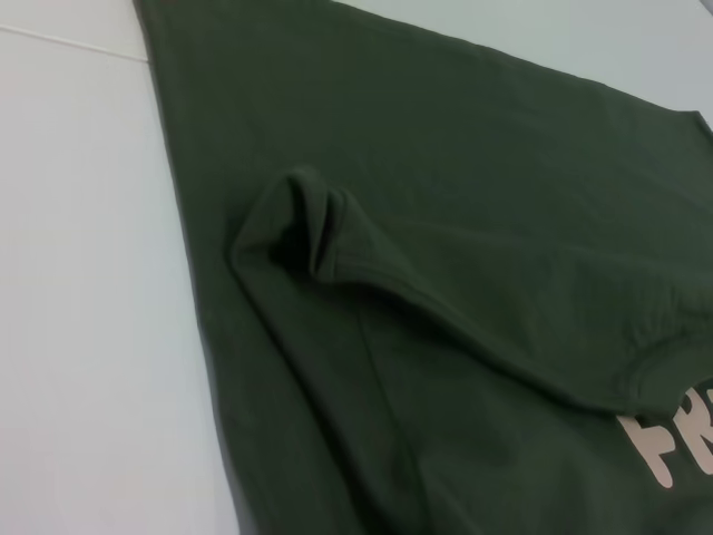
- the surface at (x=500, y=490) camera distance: 25.0 cm
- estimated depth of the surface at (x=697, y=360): 37.6 cm
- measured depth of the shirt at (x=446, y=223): 34.1 cm
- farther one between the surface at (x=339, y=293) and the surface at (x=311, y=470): the surface at (x=339, y=293)
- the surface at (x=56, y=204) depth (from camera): 23.9 cm
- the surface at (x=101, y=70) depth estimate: 29.0 cm
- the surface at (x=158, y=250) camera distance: 24.9 cm
